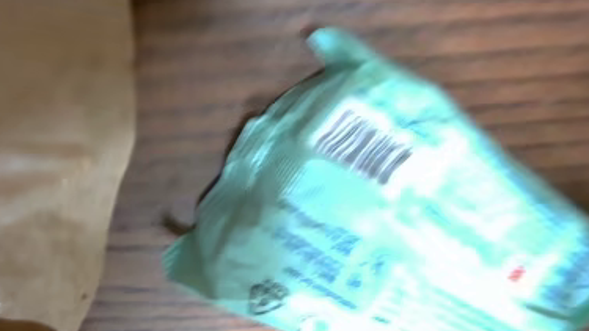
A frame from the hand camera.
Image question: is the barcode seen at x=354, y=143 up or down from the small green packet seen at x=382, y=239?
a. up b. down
a

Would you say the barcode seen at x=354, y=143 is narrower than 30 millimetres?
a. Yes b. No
a

